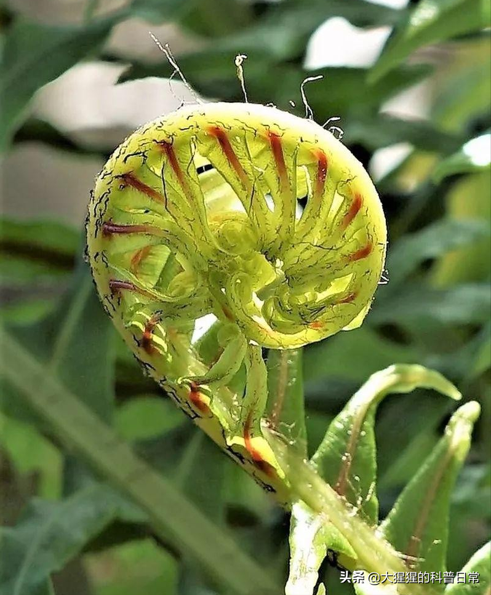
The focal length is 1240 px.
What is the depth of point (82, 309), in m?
0.174
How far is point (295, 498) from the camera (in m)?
0.131
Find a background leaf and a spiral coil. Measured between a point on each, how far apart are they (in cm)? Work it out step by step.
Background leaf: at (431, 499), depth: about 13.6 cm
Spiral coil: at (232, 254), depth: about 11.4 cm
Offset in the image plane: about 3.4 cm
Depth offset = 13.6 - 11.4 = 2.2 cm
Distance = sqrt(offset in the image plane^2 + depth offset^2) = sqrt(3.4^2 + 2.2^2) = 4.0 cm
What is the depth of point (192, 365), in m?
0.127
